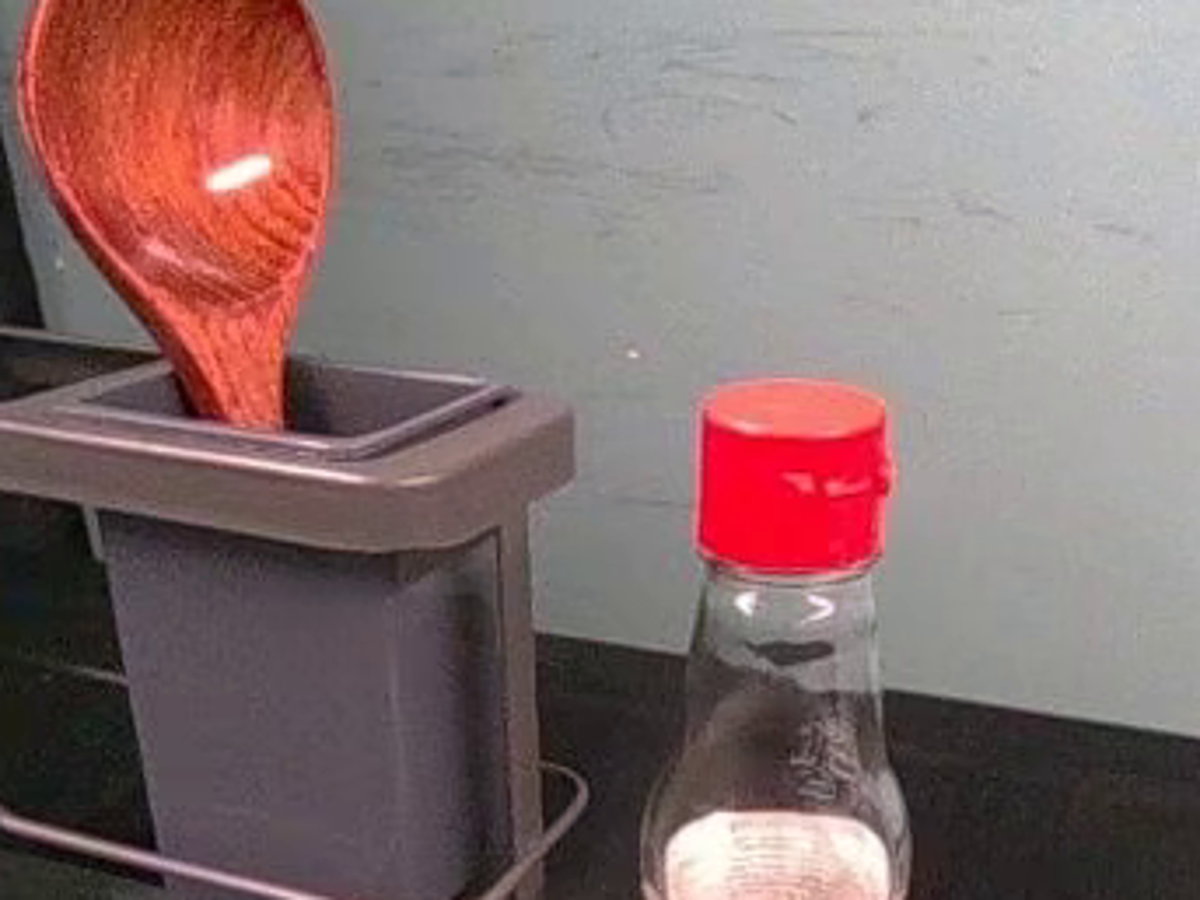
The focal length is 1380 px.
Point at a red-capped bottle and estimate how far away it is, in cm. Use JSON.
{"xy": [774, 838], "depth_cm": 22.4}
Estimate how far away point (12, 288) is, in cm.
90.6
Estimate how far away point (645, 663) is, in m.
0.53
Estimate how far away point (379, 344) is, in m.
0.88
